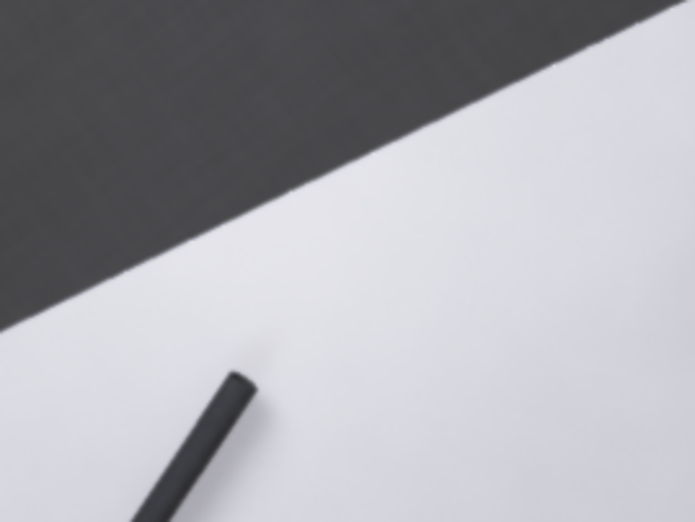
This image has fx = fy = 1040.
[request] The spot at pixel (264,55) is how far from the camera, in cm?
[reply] Roughly 14.8 cm from the viewpoint.
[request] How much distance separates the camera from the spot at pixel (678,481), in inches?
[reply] I'd estimate 6.7 in.
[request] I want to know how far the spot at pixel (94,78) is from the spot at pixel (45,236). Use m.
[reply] About 0.025 m.
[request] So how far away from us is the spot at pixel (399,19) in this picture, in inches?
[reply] About 5.9 in from the camera.
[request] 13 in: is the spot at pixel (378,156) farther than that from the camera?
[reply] no
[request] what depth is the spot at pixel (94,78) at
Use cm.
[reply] 14.6 cm or so.
